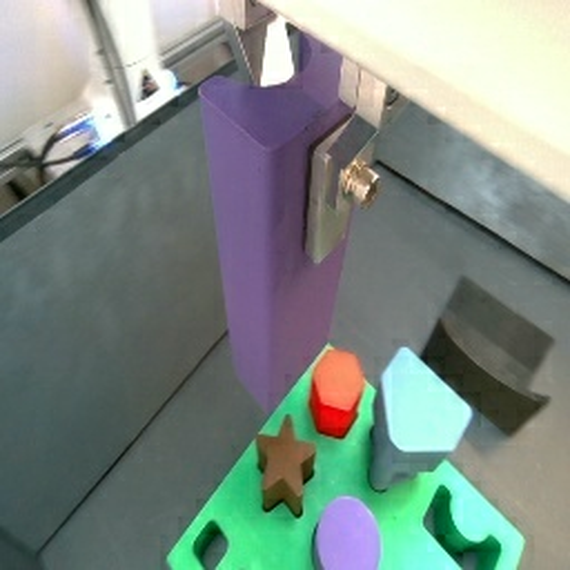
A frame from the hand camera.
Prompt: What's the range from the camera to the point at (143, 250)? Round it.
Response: 41 cm

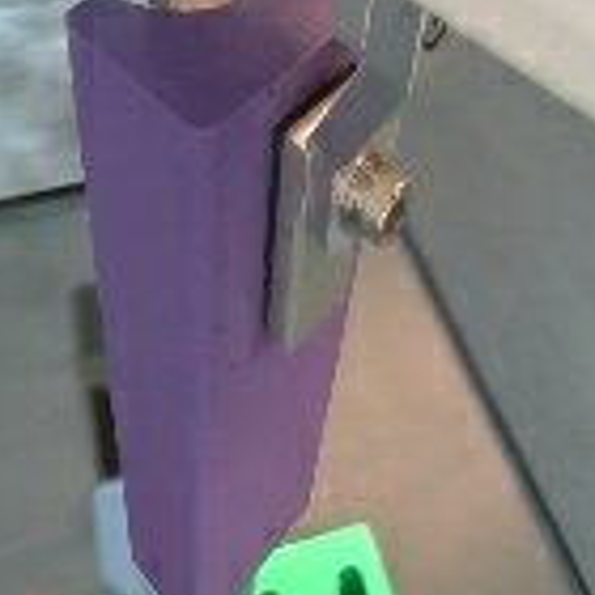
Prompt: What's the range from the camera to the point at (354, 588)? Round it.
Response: 37 cm

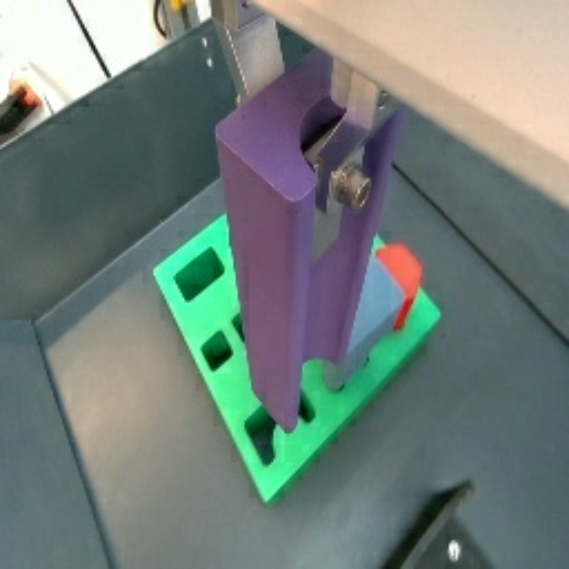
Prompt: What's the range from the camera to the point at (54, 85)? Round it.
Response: 43 cm

